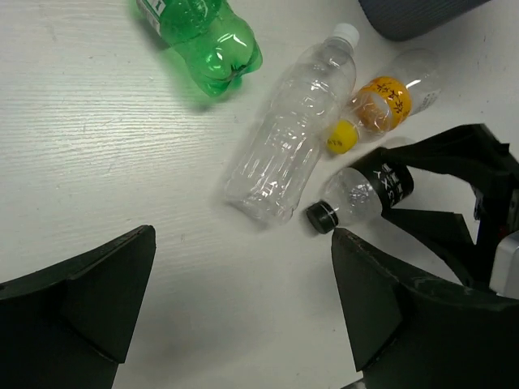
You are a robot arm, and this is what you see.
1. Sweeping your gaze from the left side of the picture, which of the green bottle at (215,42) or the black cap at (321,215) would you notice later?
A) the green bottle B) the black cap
B
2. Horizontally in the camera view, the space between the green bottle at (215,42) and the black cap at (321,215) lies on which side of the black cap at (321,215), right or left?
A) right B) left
B
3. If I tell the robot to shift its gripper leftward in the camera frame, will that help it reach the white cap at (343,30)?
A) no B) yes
A
